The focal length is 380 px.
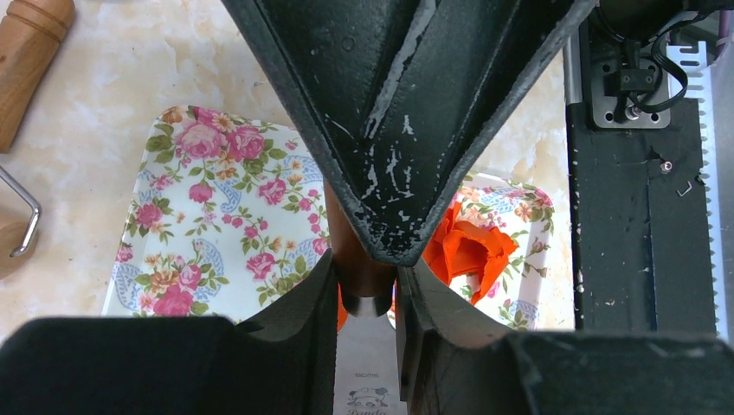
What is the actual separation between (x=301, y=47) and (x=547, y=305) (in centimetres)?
29.6

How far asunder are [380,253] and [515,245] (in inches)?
8.53

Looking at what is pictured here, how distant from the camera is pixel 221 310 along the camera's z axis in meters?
0.262

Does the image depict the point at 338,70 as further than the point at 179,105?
No

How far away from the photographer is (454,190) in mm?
85

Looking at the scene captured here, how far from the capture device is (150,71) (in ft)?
0.881

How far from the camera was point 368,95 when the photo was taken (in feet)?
0.228

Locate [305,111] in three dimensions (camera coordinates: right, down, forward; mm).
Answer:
(-12, -17, 68)

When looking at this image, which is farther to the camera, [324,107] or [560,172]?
[560,172]

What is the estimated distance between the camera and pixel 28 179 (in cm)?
25.5

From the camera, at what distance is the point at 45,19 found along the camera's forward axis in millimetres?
241

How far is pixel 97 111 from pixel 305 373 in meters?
0.289

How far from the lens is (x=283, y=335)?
0.217 feet

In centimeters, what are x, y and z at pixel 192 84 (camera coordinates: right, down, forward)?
(-13.2, -9.0, 27.1)

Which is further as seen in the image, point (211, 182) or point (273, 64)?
point (211, 182)

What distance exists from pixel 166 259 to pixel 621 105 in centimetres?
36.9

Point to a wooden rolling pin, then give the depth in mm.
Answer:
[30,60], 242 mm

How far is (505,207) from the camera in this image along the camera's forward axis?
0.960 ft
